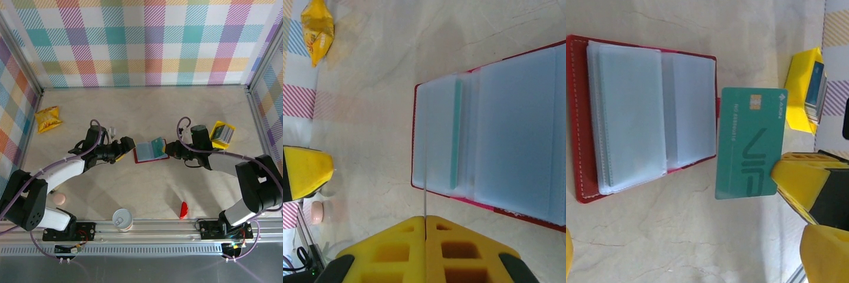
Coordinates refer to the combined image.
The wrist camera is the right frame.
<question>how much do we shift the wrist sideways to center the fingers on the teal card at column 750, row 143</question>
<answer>5.0 centimetres to the right</answer>
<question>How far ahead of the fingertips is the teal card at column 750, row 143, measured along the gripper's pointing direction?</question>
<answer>11.3 centimetres</answer>
